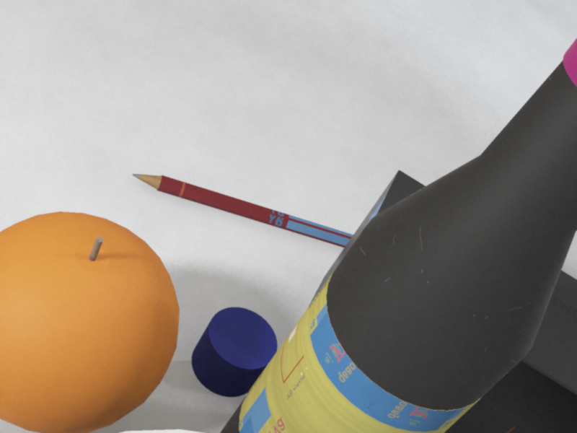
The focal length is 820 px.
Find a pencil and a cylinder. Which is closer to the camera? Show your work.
Pencil: pixel (246, 209), depth: about 42.8 cm
Cylinder: pixel (234, 351), depth: about 34.2 cm
Depths: 34.2 < 42.8
Closer to the camera: cylinder
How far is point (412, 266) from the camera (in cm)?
22.1
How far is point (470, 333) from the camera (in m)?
0.219
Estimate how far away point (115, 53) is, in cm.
48.2
